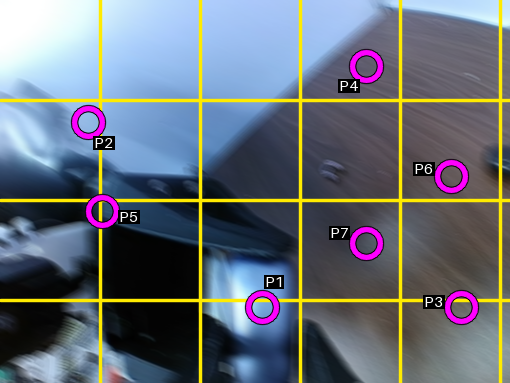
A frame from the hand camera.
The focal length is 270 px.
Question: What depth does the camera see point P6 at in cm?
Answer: 28.0 cm

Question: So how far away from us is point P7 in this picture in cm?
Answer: 31.5 cm

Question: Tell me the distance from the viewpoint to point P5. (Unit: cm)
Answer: 10.9 cm

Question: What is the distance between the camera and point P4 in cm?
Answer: 49.7 cm

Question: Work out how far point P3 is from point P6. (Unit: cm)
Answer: 16.1 cm

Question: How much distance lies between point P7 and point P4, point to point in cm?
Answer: 38.4 cm

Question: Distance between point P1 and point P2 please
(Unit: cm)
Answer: 65.8 cm

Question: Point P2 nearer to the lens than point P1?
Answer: no

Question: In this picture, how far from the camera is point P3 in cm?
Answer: 20.3 cm

